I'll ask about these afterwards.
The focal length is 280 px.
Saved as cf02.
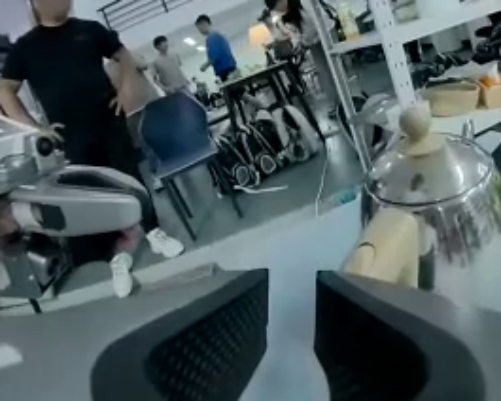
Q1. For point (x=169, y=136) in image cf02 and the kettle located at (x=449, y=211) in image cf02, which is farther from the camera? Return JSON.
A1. {"estimate": "point (x=169, y=136) in image cf02"}

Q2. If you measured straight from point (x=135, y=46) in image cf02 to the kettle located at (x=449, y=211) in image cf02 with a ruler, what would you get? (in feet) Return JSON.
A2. {"estimate_ft": 25.4}

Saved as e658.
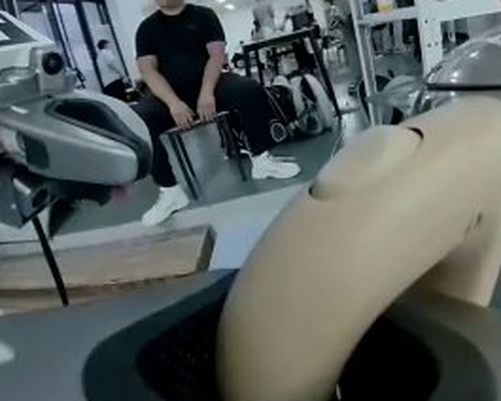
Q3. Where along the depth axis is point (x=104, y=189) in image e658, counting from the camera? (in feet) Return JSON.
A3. {"estimate_ft": 0.7}

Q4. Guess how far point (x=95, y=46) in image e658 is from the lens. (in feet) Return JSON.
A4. {"estimate_ft": 15.3}

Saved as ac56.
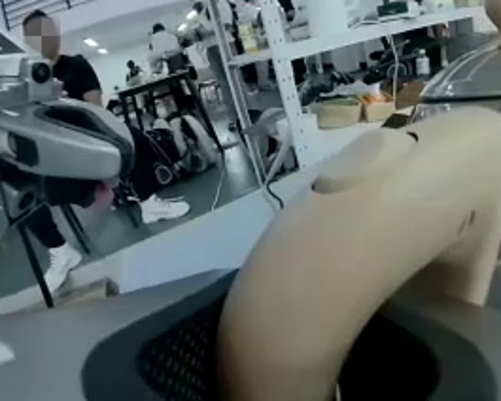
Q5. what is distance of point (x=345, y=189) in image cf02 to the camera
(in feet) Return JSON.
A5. {"estimate_ft": 5.0}

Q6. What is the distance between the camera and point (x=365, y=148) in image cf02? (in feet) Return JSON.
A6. {"estimate_ft": 4.5}

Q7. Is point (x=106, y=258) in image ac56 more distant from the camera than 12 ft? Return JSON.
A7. {"estimate": false}

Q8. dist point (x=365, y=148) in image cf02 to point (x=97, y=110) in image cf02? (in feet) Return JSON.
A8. {"estimate_ft": 4.8}

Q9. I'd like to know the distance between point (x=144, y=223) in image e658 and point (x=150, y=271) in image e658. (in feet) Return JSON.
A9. {"estimate_ft": 1.2}

